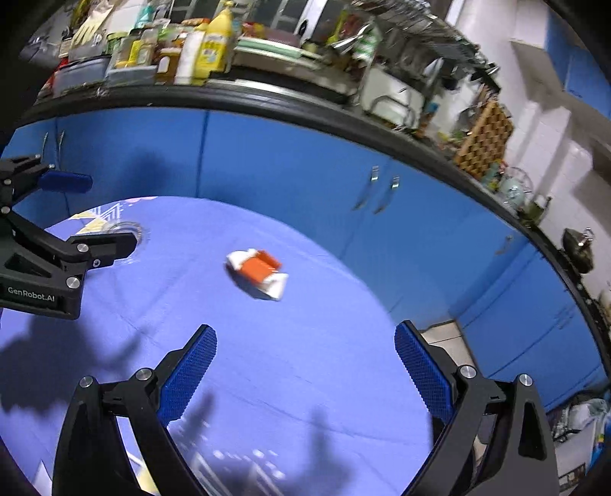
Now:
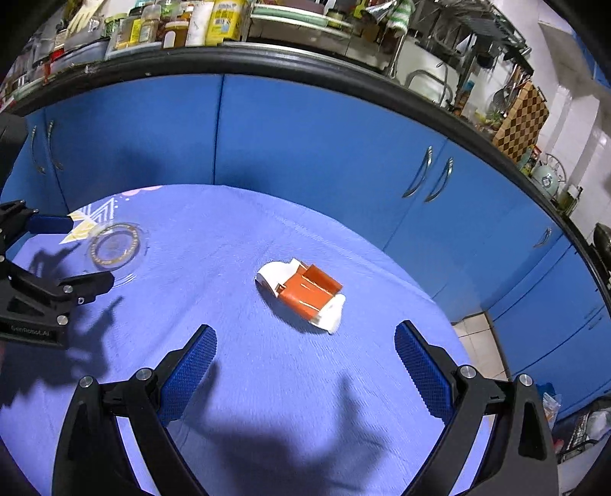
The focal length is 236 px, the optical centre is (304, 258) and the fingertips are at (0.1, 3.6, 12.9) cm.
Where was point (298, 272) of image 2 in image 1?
[253, 256]
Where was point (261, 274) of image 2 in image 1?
[226, 256]
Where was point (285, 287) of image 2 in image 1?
[243, 266]
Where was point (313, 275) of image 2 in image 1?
[263, 257]
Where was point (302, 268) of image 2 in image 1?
[256, 253]
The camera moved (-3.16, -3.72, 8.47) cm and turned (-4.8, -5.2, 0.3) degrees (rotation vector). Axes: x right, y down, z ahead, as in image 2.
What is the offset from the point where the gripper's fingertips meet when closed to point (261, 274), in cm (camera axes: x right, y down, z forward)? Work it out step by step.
Same point in image 1: (226, 256)
Lens distortion: small
With the camera's turn undone = (226, 256) rotated by (4.8, 5.2, -0.3) degrees = (249, 237)
Disparity in y = 237 - 274 = -37 px
Pixels from centre = 237 - 258 = -21 px
Depth = (focal length * move down - pixels from centre * move ahead) / disparity = (236 * (-3.72) - (-21) * 8.47) / (-37) = (-877.92 - (-177.87)) / (-37) = -700.05 / (-37) = 18.9 cm
Right of the camera = (x - centre x) * depth / focal length = (261 - 304) * 18.9 / 236 = -3.4 cm
Down from the camera = (y - centre y) * depth / focal length = (274 - 258) * 18.9 / 236 = 1.3 cm
Offset = (right, down, depth) - fingertips = (-3.4, 1.3, 18.9) - (0.1, 3.6, 12.9) = (-3.5, -2.3, 6.0) cm
Would the fingertips close on that exact spot? no
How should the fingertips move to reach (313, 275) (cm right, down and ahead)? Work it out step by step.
Same point in image 1: (263, 257)
Lens distortion: small
With the camera's turn undone = (263, 257) rotated by (4.8, 5.2, -0.3) degrees = (285, 237)
Disparity in y = 237 - 275 = -38 px
Pixels from centre = 237 - 258 = -21 px
Depth = (focal length * move down - pixels from centre * move ahead) / disparity = (236 * (-3.72) - (-21) * 8.47) / (-38) = (-877.92 - (-177.87)) / (-38) = -700.05 / (-38) = 18.4 cm
Right of the camera = (x - centre x) * depth / focal length = (313 - 304) * 18.4 / 236 = 0.7 cm
Down from the camera = (y - centre y) * depth / focal length = (275 - 258) * 18.4 / 236 = 1.3 cm
Offset = (right, down, depth) - fingertips = (0.7, 1.3, 18.4) - (0.1, 3.6, 12.9) = (0.6, -2.3, 5.5) cm
Would the fingertips close on that exact spot? no
